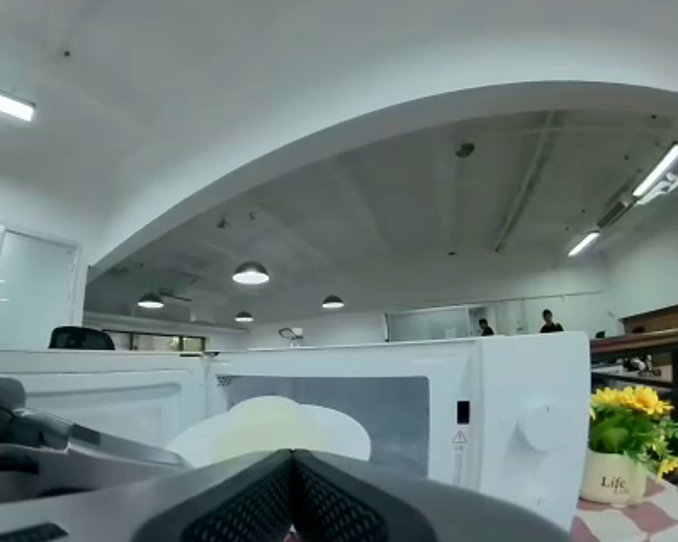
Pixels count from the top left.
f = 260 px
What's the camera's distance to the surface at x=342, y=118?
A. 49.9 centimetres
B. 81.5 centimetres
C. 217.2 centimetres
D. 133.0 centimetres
D
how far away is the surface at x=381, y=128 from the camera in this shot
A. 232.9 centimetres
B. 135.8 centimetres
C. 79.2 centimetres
B
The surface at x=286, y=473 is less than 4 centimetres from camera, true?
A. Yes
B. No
B
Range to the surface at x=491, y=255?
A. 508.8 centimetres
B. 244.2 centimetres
A
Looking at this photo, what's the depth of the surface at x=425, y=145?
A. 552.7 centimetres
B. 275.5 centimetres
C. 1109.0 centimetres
B
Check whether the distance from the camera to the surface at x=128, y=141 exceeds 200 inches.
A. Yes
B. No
B
